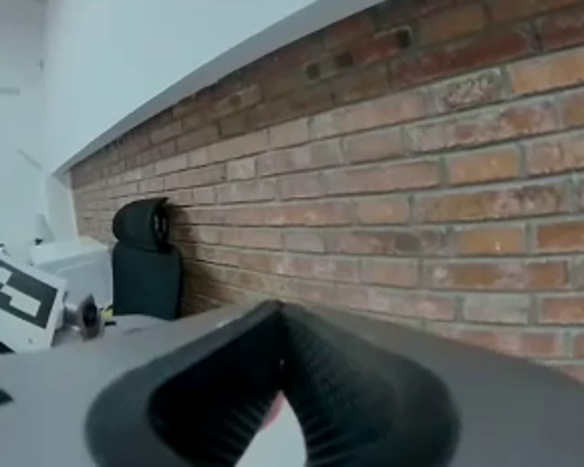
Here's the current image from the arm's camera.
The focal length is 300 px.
Input: Compare the depth of the surface at (452, 280) and the surface at (47, 19); which is closer to the camera?
Output: surface at (452, 280)
Input: What's the z-distance of the surface at (482, 333) from the camera, in millimetres? Number only.
Output: 464
Input: Along the viewing direction, how far away is the surface at (315, 117), in millimetres? Number only.
Output: 561
Input: In this image, which is closer: the surface at (540, 280) or the surface at (184, 242)?
Output: surface at (540, 280)
Input: How far from the camera would you say the surface at (67, 333) is, in millimetres? Number only.
Output: 185
